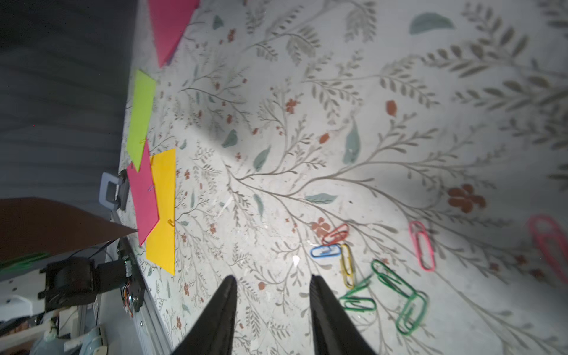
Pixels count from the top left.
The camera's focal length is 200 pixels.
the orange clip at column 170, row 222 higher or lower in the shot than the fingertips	higher
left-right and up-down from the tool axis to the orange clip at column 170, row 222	0.189m to the left, 0.141m down
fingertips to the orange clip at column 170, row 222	0.320m
